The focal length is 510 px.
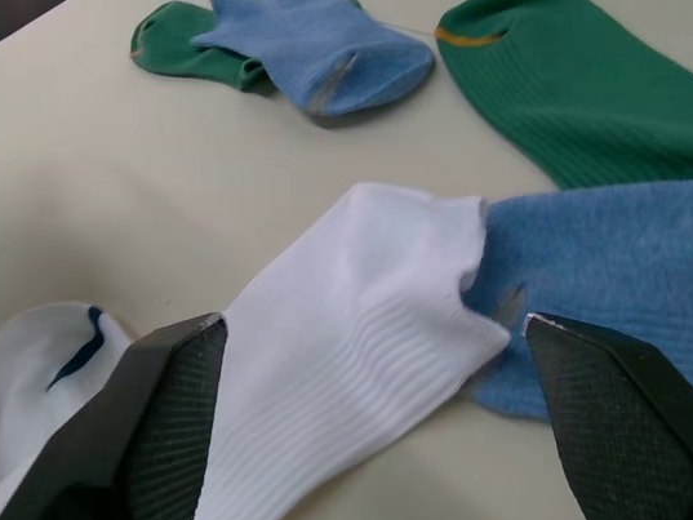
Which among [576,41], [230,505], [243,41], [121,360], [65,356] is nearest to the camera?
[121,360]

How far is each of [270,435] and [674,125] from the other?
19.4cm

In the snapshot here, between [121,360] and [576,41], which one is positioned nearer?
[121,360]

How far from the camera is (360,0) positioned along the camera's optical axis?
1.238 ft

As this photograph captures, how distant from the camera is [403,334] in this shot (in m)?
0.172

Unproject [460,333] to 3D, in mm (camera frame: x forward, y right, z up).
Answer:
(161, 36, -24)

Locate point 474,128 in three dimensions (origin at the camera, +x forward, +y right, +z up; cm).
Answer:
(25.4, 6.3, 6.5)

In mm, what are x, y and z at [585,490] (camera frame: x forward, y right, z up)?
(79, 38, -37)

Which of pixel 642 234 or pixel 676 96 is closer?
pixel 642 234

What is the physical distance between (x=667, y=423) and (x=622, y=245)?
0.412 feet

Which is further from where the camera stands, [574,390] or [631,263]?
[631,263]

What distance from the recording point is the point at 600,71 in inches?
9.79

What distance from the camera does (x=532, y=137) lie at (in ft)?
0.761

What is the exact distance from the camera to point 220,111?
1.049 feet

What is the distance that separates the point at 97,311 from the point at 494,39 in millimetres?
251

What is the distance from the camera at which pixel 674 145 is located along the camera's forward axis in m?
0.189

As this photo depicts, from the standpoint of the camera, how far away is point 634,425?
0.067 m

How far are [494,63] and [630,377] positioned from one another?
9.53 inches

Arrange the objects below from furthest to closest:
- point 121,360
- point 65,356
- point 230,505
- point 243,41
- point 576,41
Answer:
1. point 243,41
2. point 576,41
3. point 65,356
4. point 230,505
5. point 121,360

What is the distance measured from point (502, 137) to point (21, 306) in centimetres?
24.9

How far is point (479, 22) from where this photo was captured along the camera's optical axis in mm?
299

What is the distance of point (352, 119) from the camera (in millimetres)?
282

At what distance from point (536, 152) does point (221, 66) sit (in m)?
0.222
